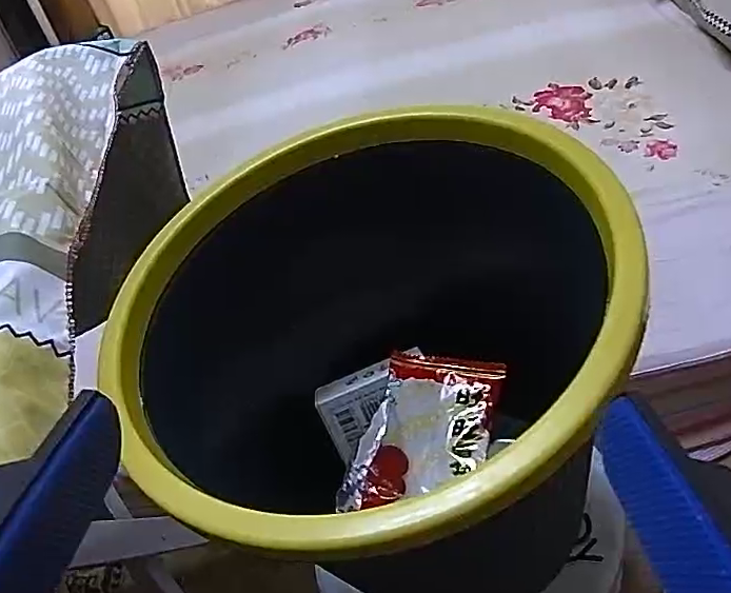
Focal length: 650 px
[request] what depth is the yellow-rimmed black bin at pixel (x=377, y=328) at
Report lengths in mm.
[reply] 410 millimeters
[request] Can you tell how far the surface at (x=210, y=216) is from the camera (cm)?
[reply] 33.1 centimeters
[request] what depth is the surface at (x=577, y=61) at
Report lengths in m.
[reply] 1.231 meters
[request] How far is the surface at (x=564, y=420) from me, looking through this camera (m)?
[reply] 0.187 meters
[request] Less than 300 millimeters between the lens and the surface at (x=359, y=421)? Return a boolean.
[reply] false
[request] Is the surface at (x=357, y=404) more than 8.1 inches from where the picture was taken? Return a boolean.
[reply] true
